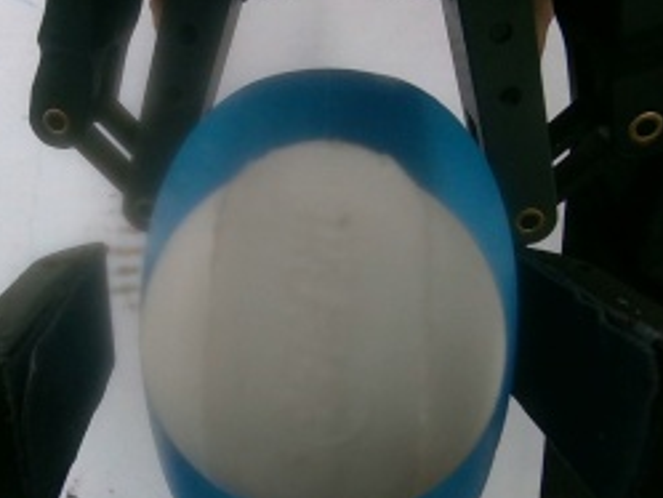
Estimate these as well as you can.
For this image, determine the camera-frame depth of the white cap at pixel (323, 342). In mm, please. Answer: 48
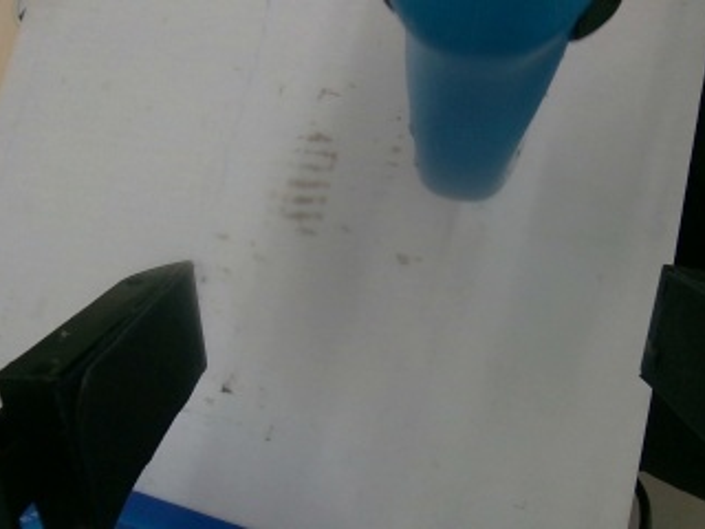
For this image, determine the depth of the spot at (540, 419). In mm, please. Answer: 283
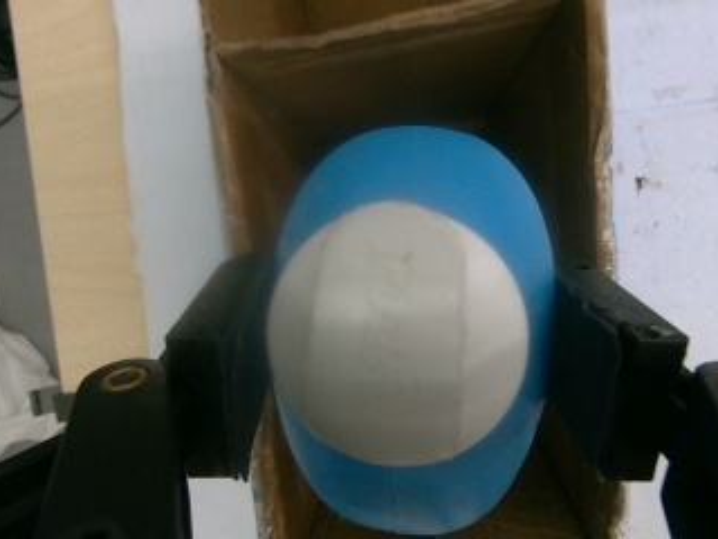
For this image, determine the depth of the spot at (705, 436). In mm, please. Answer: 64
